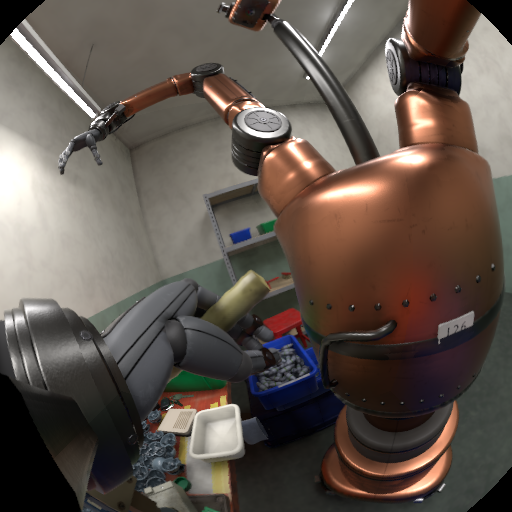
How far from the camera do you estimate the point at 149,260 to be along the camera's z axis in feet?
6.125

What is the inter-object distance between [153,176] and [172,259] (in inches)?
39.48

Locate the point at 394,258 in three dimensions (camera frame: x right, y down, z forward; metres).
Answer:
(0.117, 0.002, 0.141)

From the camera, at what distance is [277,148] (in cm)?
27.8

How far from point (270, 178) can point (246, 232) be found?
4.853ft

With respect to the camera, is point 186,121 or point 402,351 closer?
point 402,351

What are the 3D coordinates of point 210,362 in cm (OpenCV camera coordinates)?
(-1.9, 4.4, 7.4)

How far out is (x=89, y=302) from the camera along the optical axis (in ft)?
2.637

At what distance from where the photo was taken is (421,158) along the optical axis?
12.1 cm

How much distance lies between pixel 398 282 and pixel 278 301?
84.64 inches

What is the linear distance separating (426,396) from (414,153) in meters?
0.272

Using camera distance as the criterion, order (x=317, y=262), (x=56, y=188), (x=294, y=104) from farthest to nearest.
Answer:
(x=294, y=104) → (x=56, y=188) → (x=317, y=262)

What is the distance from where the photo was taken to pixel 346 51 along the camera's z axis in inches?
44.55

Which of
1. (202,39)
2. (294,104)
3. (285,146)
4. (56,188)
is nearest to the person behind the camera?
(285,146)

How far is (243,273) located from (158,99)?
1.883 meters

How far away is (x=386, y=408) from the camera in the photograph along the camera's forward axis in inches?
6.73

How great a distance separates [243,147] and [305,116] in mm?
2605

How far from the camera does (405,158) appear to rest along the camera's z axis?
0.131 metres

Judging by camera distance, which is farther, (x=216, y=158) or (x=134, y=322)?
(x=216, y=158)

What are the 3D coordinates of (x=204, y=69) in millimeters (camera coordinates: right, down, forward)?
(-140, -508, 362)

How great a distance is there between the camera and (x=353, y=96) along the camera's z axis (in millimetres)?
1790

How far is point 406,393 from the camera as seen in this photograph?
147mm
